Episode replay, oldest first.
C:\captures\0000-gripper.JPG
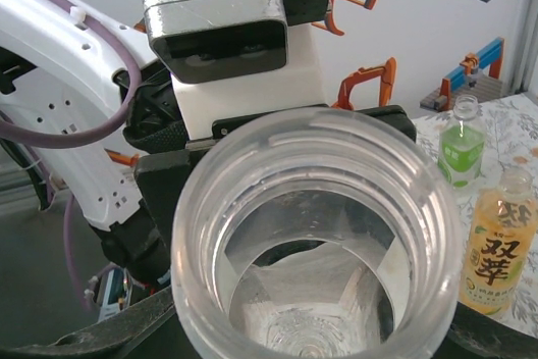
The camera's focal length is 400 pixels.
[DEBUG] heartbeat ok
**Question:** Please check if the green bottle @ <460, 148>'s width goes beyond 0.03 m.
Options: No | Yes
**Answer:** Yes

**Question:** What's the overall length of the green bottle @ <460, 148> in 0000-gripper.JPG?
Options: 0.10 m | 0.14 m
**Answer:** 0.14 m

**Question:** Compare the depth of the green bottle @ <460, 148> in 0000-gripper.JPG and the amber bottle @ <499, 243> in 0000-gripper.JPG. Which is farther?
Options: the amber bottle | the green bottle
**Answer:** the green bottle

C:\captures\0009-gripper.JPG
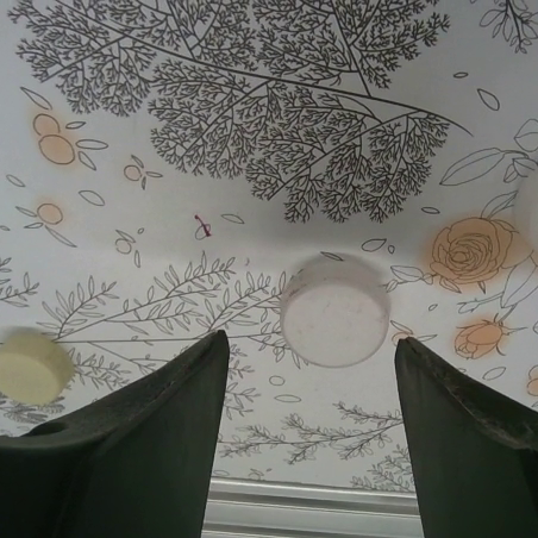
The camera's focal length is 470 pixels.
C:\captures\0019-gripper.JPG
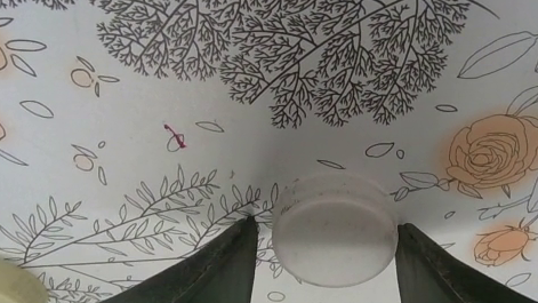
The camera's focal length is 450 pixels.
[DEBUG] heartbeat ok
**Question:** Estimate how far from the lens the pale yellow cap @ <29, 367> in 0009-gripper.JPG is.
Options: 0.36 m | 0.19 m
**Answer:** 0.19 m

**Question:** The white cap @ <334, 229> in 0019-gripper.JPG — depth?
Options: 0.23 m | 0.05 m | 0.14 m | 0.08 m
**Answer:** 0.14 m

